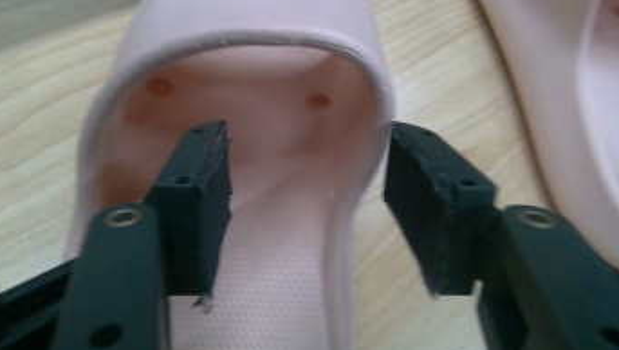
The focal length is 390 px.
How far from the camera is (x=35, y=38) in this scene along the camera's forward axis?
16.9 cm

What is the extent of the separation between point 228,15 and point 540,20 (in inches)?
7.61

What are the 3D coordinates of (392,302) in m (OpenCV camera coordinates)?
(0.032, 0.050, 0.158)

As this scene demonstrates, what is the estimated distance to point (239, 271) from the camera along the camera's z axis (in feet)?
0.460

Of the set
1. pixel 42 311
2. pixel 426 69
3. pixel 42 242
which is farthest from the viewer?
pixel 426 69

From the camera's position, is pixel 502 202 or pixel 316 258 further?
pixel 502 202

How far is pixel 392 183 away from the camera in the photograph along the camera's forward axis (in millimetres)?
105

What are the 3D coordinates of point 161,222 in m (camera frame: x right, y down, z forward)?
(-0.029, 0.009, 0.076)

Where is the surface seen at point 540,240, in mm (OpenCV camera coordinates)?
(39, 11, 69)

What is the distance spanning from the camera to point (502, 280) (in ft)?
0.239

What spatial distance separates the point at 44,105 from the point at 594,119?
0.801 ft

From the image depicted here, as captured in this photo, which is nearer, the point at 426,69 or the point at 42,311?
the point at 42,311

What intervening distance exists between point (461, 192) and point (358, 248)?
0.091 metres

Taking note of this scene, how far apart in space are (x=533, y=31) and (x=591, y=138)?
69 millimetres

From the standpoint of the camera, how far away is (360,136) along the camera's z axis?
4.78 inches

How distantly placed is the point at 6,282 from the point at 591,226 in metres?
0.232

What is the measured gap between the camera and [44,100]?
0.158 meters

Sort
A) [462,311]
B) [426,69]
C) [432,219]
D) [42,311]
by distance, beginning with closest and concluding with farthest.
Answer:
[42,311]
[432,219]
[462,311]
[426,69]

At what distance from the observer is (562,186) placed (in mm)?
189

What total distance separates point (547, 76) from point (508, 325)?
0.179m

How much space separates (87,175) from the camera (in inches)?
3.82

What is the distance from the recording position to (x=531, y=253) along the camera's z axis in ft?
0.217
